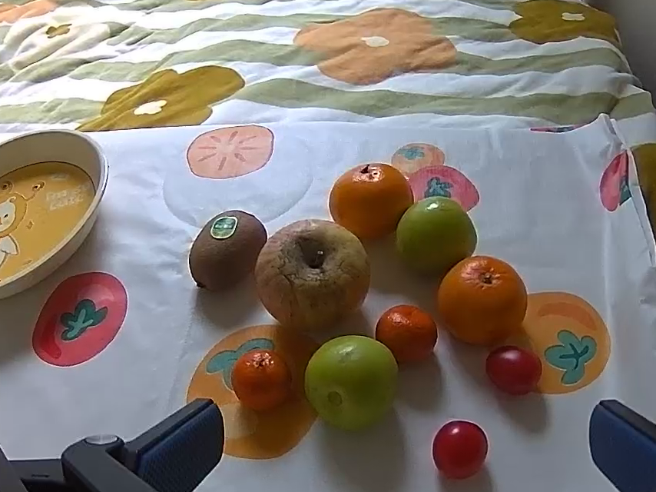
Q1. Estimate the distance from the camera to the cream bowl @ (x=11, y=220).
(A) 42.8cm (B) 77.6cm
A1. A

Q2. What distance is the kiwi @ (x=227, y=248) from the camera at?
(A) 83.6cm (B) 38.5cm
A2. B

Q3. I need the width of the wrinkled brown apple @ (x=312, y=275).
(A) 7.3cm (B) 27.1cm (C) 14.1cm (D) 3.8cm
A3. A

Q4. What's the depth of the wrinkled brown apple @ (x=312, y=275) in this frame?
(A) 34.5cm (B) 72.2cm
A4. A

